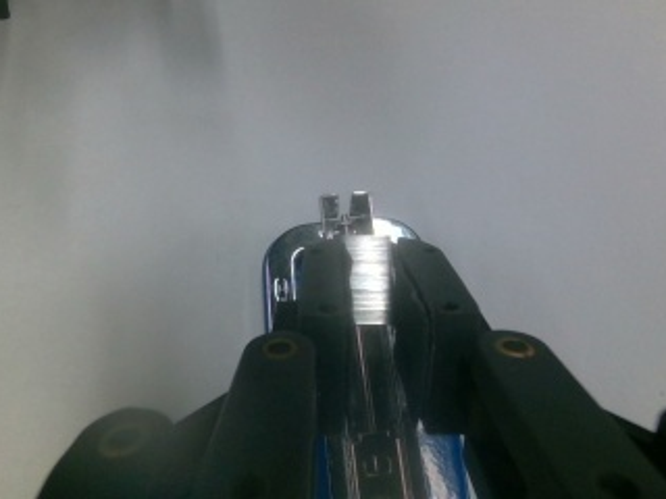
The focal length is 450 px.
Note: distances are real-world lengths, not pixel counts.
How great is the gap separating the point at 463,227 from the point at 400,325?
3.66 inches

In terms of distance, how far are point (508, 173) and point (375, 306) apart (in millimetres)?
115

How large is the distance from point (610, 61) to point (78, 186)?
239mm

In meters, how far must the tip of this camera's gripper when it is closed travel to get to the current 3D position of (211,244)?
0.078

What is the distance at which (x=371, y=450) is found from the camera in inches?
3.45

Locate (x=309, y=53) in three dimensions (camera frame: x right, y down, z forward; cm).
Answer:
(-1.1, -9.2, 21.0)

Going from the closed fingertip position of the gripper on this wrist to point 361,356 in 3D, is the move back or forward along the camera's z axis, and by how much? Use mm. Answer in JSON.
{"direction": "back", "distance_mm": 21}

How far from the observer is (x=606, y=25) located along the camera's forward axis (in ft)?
0.708

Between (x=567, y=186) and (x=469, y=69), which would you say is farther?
(x=469, y=69)

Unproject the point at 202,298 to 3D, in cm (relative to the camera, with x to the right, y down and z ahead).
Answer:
(-4.6, 1.7, 16.0)

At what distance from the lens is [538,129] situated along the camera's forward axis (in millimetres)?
190

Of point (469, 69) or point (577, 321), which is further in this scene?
point (469, 69)

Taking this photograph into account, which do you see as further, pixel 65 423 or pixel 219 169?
pixel 219 169

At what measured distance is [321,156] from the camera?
0.185m

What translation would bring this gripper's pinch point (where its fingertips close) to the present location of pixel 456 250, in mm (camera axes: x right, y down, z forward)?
(38, -6, 55)

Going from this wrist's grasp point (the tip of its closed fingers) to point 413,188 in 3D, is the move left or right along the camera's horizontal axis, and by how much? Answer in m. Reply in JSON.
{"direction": "right", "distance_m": 0.024}

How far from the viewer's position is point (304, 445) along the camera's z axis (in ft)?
0.171

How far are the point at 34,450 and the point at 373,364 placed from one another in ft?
0.392

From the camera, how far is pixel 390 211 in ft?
0.573

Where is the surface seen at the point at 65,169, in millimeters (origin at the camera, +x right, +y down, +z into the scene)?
(-110, -33, 184)

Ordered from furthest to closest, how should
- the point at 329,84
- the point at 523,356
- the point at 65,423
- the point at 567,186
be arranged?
the point at 329,84 → the point at 567,186 → the point at 65,423 → the point at 523,356

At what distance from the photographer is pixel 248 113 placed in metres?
0.195

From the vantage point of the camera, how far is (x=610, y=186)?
178 millimetres

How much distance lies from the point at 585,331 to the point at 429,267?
0.316ft

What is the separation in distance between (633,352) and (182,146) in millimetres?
185

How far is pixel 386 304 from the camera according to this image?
3.70 inches

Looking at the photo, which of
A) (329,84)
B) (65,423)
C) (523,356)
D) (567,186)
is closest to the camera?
(523,356)
